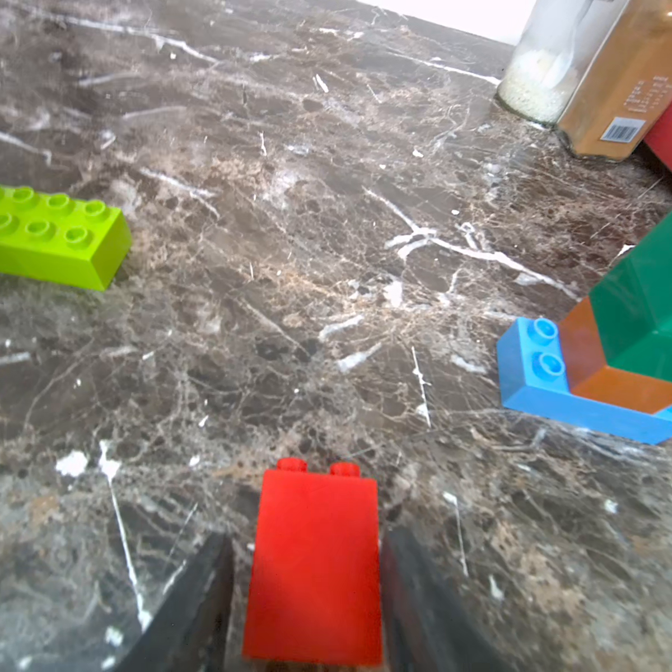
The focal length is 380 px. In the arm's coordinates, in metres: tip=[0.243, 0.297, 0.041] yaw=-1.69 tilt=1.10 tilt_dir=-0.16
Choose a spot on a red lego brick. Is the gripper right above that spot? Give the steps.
Red lego brick: at (312, 598)
Spot straight below the gripper: (311, 549)
Error right in the picture ≈ 0.000 m
Error up in the picture ≈ -0.010 m
Picture right, in the arm's axes = (cos(yaw), sin(yaw)) = (cos(-1.69), sin(-1.69)) = (-0.119, -0.993)
Picture up, in the arm's axes = (-sin(yaw), cos(yaw)) = (0.993, -0.119)
Move = error right * picture right + error up * picture up = 0.000 * (-0.119, -0.993) + (-0.010) * (0.993, -0.119) = (-0.010, 0.001) m
New position = tip + move = (0.243, 0.297) + (-0.010, 0.001) = (0.233, 0.298) m
Length of the move = sqrt((-0.010)^2 + 0.001^2) = 0.010 m
Lined up (within 0.02 m)? 0.010 < 0.02, so yes
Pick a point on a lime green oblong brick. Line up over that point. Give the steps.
Lime green oblong brick: at (25, 232)
Spot straight below the gripper: (311, 549)
Error right in the picture ≈ -0.118 m
Error up in the picture ≈ 0.106 m
Picture right, in the arm's axes = (cos(yaw), sin(yaw)) = (cos(-1.69), sin(-1.69)) = (-0.119, -0.993)
Picture up, in the arm's axes = (-sin(yaw), cos(yaw)) = (0.993, -0.119)
Move = error right * picture right + error up * picture up = -0.118 * (-0.119, -0.993) + 0.106 * (0.993, -0.119) = (0.119, 0.105) m
New position = tip + move = (0.243, 0.297) + (0.119, 0.105) = (0.362, 0.402) m
Length of the move = sqrt(0.119^2 + 0.105^2) = 0.159 m
Already lined up (within 0.02 m)? 0.159 >= 0.02, so no
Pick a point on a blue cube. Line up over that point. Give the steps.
Blue cube: at (532, 376)
Spot straight below the gripper: (311, 549)
Error right in the picture ≈ 0.087 m
Error up in the picture ≈ 0.059 m
Picture right, in the arm's axes = (cos(yaw), sin(yaw)) = (cos(-1.69), sin(-1.69)) = (-0.119, -0.993)
Picture up, in the arm's axes = (-sin(yaw), cos(yaw)) = (0.993, -0.119)
Move = error right * picture right + error up * picture up = 0.087 * (-0.119, -0.993) + 0.059 * (0.993, -0.119) = (0.048, -0.093) m
New position = tip + move = (0.243, 0.297) + (0.048, -0.093) = (0.291, 0.204) m
Length of the move = sqrt(0.048^2 + (-0.093)^2) = 0.105 m
Already lined up (within 0.02 m)? 0.105 >= 0.02, so no
